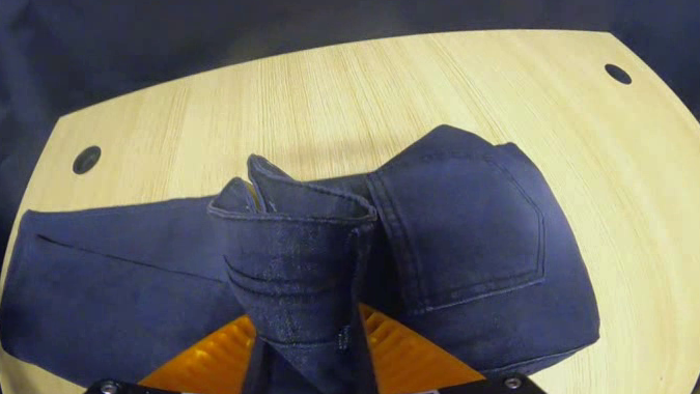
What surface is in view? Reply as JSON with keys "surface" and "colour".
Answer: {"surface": "wood-grain table", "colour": "light tan"}
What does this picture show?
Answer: A gripper with orange fingers is at a pair of dark blue jeans, part of which is bunched up, on a light wooden table.
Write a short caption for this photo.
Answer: Robot gripper handling dark denim on a table.
Is the spot at pixel (374,144) more remote from the camera than the wooden table at (364,91)? Yes or no?
Answer: no
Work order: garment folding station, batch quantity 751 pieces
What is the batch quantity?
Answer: 751 pieces
